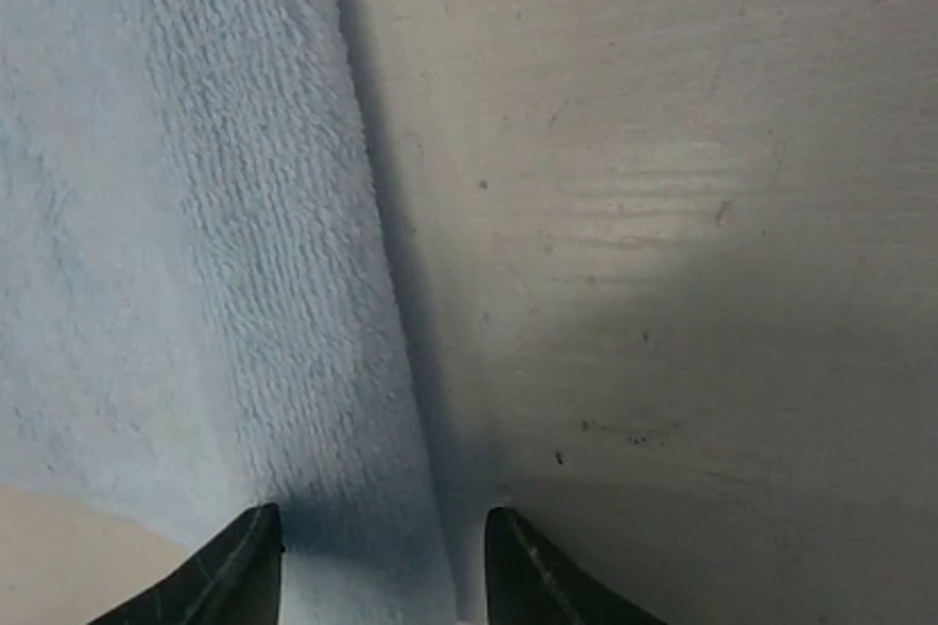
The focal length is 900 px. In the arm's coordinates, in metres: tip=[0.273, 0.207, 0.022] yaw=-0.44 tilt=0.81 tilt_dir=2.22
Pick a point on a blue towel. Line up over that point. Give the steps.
Blue towel: at (21, 123)
Going straight down, the gripper lands at: (427, 498)
Gap right in the picture ≈ -0.107 m
Gap up in the picture ≈ 0.050 m
Picture right, in the arm's axes = (cos(yaw), sin(yaw)) = (cos(-0.44), sin(-0.44)) = (0.905, -0.426)
Picture up, in the arm's axes = (-sin(yaw), cos(yaw)) = (0.426, 0.905)
Move = gap right × picture right + gap up × picture up = -0.107 × (0.905, -0.426) + 0.050 × (0.426, 0.905) = (-0.076, 0.091) m
New position = tip + move = (0.273, 0.207) + (-0.076, 0.091) = (0.197, 0.298) m
Distance to move = √((-0.076)² + 0.091²) = 0.119 m
Lined up before moving (within 0.02 m)? 0.119 ≥ 0.02, so no
